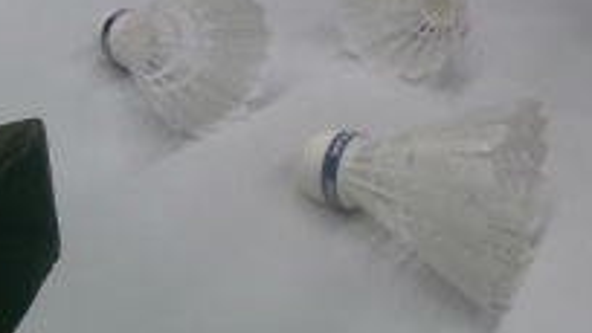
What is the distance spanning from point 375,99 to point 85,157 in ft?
0.415

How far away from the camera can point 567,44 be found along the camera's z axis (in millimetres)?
341

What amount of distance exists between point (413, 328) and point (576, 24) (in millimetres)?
256

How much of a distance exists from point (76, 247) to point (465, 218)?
118 millimetres

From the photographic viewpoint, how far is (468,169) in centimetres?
16.8

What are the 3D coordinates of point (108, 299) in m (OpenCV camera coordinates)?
(-0.054, 0.038, 0.185)

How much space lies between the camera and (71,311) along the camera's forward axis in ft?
0.591

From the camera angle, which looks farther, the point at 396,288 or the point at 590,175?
the point at 590,175

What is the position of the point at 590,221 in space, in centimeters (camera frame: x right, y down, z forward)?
(10.6, 1.9, 23.0)

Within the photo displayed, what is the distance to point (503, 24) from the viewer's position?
357mm

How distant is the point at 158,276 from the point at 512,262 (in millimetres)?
113

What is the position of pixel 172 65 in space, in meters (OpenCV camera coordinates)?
(-0.051, -0.042, 0.254)

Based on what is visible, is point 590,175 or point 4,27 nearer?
point 590,175

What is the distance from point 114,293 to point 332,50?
175mm

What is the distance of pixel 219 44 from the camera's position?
0.265 metres

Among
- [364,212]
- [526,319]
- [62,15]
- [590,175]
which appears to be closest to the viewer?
[526,319]

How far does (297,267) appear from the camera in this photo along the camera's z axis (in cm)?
20.1

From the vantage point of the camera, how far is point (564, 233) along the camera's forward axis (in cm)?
22.5

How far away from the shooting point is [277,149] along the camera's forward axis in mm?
247

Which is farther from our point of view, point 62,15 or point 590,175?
point 62,15

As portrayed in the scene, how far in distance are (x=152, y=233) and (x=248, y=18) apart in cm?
9.9

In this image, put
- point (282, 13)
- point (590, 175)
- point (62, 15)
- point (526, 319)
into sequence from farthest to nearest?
point (282, 13) → point (62, 15) → point (590, 175) → point (526, 319)

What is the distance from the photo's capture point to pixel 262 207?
0.221 m
